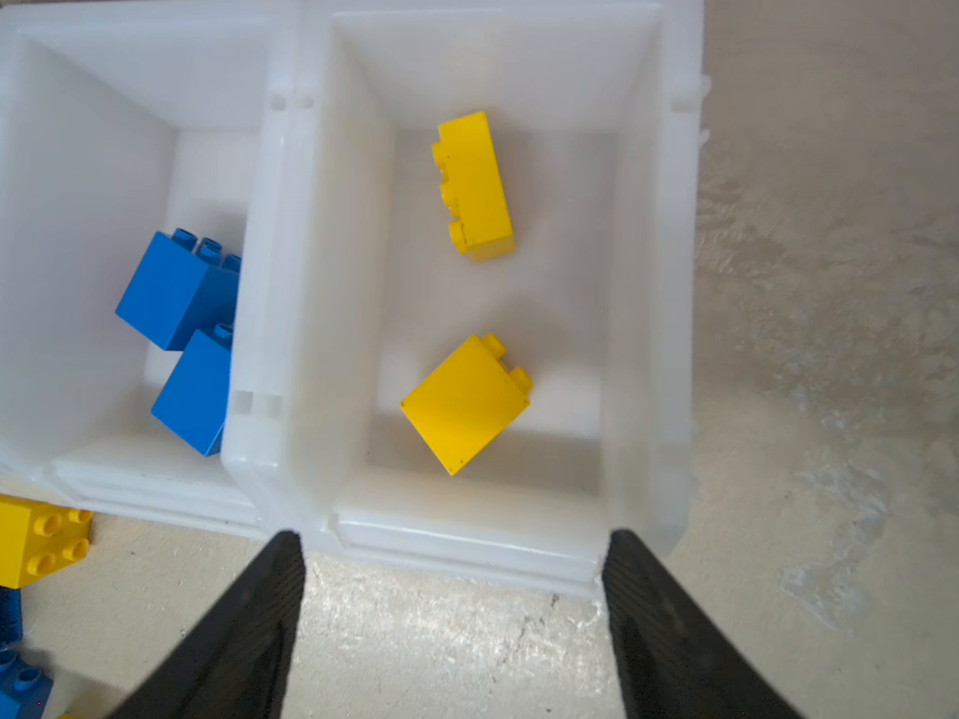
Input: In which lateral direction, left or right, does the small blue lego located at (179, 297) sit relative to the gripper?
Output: Left.
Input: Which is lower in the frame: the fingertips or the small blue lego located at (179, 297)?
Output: The fingertips.
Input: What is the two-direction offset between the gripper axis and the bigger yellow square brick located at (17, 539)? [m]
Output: 0.189 m left, 0.094 m down.
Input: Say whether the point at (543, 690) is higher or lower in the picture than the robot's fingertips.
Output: Lower.
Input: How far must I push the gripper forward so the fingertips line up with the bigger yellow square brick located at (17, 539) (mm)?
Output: 79 mm.
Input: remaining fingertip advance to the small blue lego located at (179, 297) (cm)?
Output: 11.5 cm.
